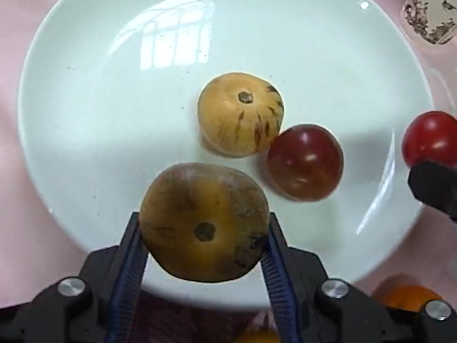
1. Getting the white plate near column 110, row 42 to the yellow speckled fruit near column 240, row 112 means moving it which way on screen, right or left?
right
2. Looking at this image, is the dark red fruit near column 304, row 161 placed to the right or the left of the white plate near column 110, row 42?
right
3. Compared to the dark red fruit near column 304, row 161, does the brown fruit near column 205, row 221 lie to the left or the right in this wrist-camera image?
left
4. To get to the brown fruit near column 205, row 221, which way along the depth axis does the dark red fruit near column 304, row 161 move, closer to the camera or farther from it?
closer
